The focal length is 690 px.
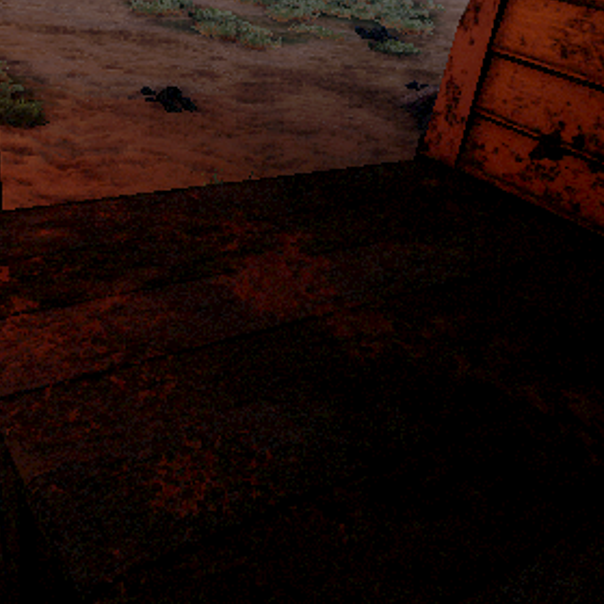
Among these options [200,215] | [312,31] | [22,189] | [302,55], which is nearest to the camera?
[200,215]

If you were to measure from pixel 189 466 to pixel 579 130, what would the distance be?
1.83 metres

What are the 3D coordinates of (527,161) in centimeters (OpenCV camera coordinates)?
(78, -49, 254)

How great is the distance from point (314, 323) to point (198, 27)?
891 cm

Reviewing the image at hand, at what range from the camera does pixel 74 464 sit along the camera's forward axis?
3.58 ft

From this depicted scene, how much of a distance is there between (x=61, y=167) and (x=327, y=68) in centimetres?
478

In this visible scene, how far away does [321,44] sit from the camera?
9.87 meters

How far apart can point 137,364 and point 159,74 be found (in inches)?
257

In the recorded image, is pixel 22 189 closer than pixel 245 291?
No

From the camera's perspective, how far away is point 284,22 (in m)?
11.0

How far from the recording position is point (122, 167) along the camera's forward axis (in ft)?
16.1

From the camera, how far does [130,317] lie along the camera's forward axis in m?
1.48

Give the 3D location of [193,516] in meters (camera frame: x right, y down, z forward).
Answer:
(-0.17, 0.33, 1.04)

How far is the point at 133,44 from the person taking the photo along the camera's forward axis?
819 cm

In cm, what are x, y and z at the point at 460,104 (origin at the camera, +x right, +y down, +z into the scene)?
(58, -73, 268)

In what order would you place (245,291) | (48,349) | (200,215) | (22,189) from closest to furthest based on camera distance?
(48,349) < (245,291) < (200,215) < (22,189)

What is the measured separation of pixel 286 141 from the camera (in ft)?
19.5

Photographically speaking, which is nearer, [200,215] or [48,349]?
[48,349]

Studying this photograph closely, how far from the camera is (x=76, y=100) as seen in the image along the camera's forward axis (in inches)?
238

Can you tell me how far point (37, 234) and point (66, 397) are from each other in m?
0.69

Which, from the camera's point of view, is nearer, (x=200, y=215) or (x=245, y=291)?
(x=245, y=291)

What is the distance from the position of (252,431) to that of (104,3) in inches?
414

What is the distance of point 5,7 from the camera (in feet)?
29.3
